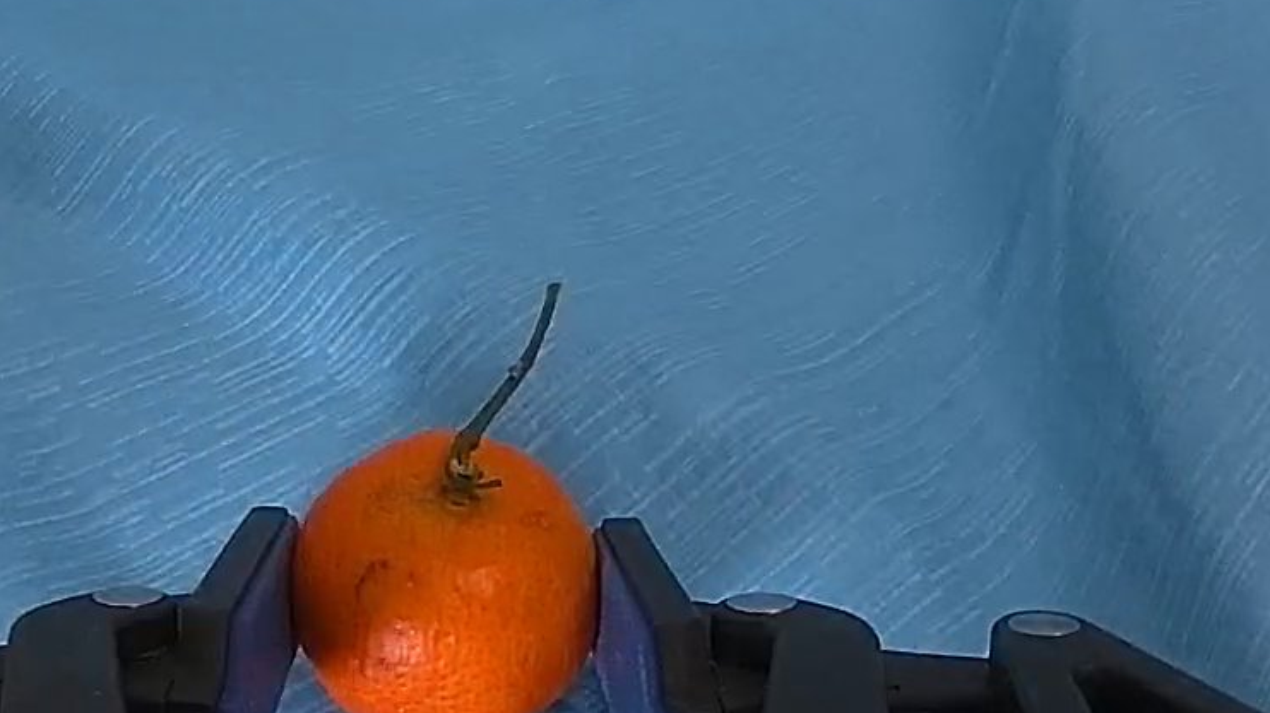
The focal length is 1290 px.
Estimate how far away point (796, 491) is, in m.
0.173
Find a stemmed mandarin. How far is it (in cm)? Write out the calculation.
Pixel: (447, 589)
Edge pixels: (295, 549), (577, 506)
Size in the image = √((577 − 295)² + (549 − 506)²) = 285 px
Physical size ≈ 2.9 cm
Depth = focal length × physical size ÷ size in the image = 1290 × 2.9 ÷ 285 = 13.1 cm
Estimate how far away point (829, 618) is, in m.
0.095
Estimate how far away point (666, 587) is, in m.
0.110
